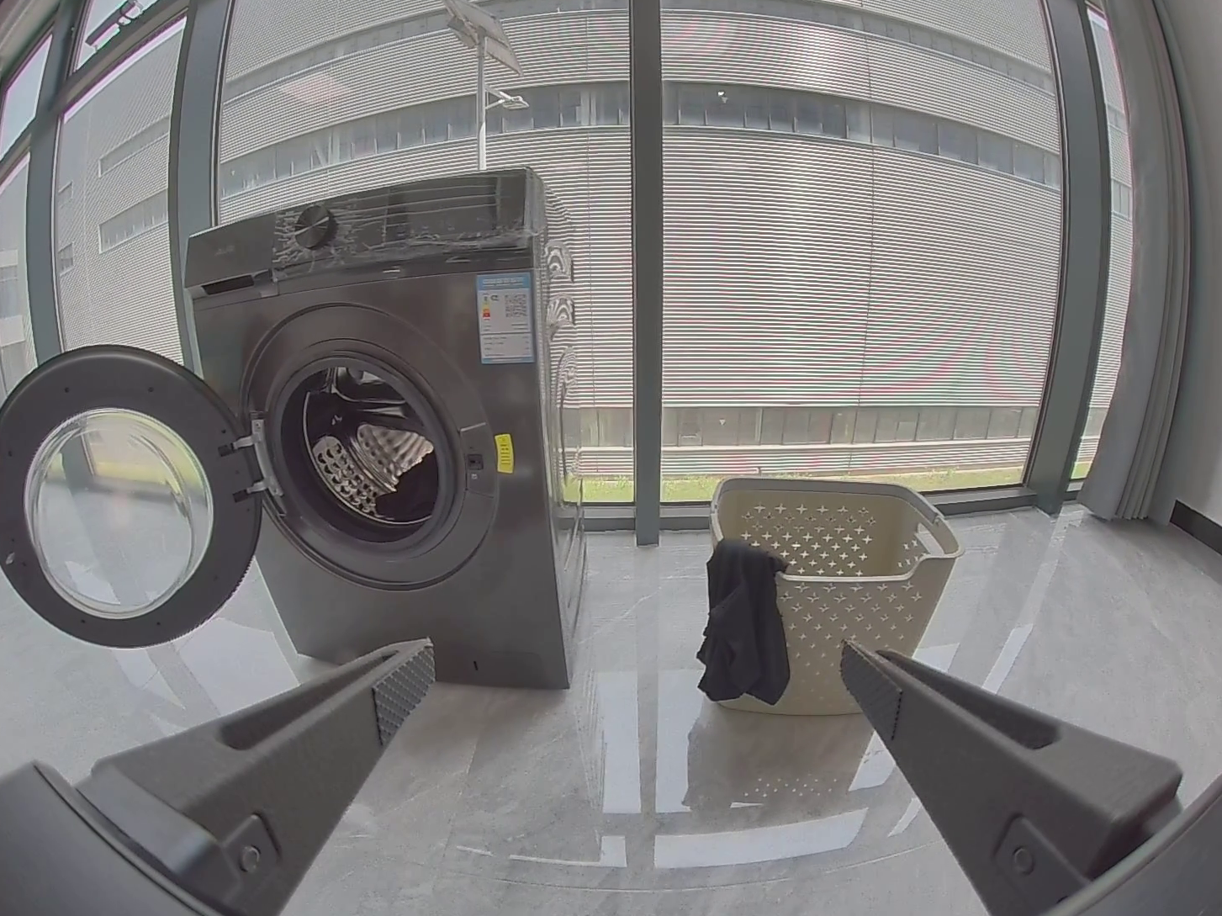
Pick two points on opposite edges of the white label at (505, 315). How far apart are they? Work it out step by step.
True span ≈ 10.8 cm
Edges: (504, 274), (507, 362)
Span in the image = √((507 − 504)² + (362 − 274)²) = 88 px
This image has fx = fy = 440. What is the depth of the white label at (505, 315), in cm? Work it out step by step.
Distance = focal length × true span ÷ span in the image = 440 × 10.8 ÷ 88 = 54.0 cm
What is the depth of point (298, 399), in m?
0.588
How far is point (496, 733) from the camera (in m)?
0.630
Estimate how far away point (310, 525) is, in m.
0.623
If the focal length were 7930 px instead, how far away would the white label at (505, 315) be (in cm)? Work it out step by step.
Distance = focal length × true span ÷ span in the image = 7930 × 10.8 ÷ 88 = 973.2 cm
